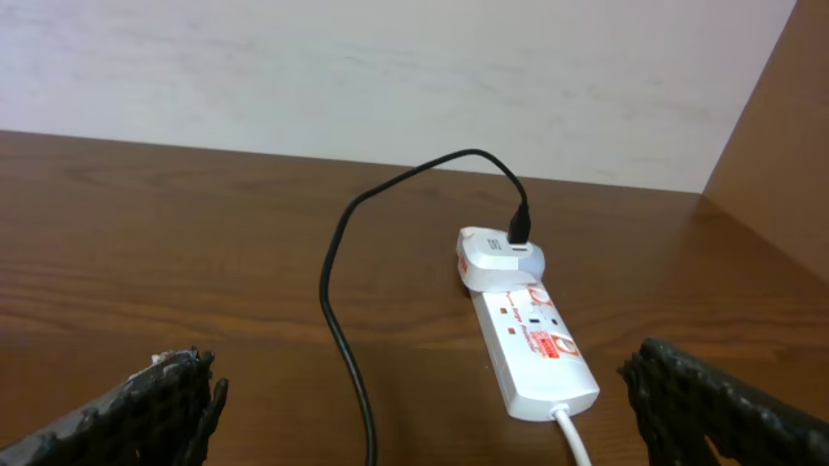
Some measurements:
How far forward of the tool tip is the white adapter at (x=548, y=383), along the tool axis? Give it in cm.
approximately 14.1 centimetres
Q: lateral offset of the white adapter at (x=548, y=383) from the end effector's fingertips. Give it in cm.
9.1 centimetres to the right
